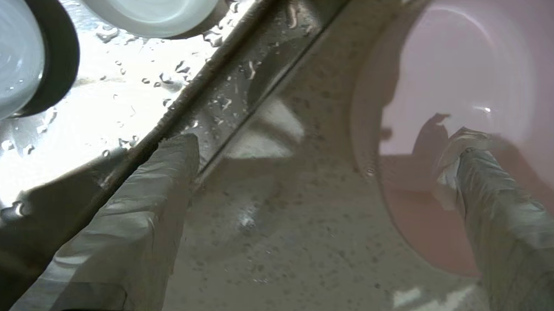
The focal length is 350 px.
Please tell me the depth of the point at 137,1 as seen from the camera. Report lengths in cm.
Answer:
Depth: 31.6 cm.
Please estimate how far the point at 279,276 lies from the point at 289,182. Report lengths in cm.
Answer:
I get 5.0 cm.
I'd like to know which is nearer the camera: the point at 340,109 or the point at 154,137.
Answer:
The point at 340,109, it seems.
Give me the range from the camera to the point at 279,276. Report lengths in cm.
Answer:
Its depth is about 18.3 cm.
